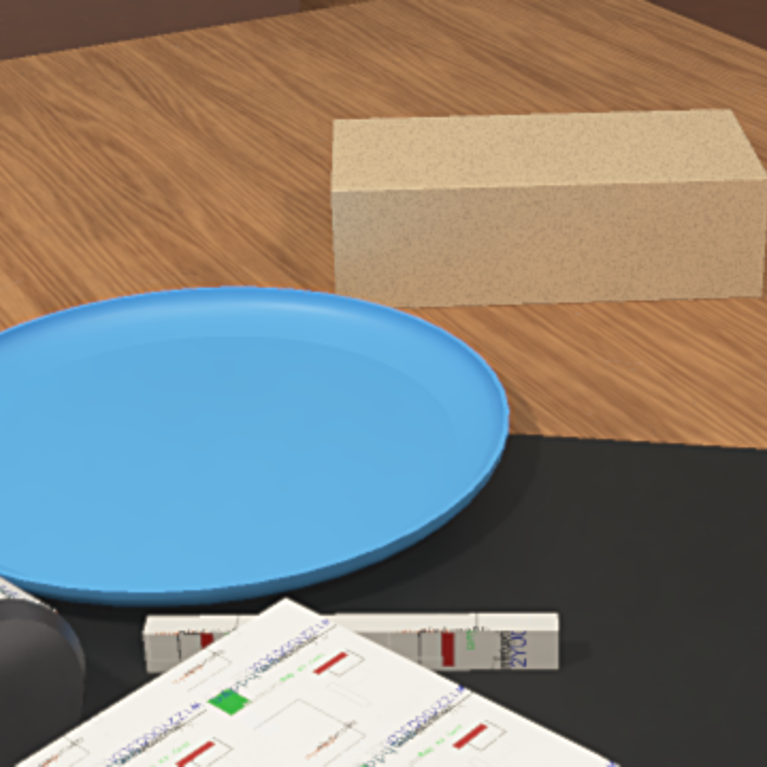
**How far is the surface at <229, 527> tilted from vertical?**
about 90°

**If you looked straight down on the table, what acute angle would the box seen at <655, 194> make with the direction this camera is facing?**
about 90°

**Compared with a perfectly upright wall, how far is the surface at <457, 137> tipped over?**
about 90°

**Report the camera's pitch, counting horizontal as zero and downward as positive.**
about 27°

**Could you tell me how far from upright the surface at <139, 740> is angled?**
about 90°

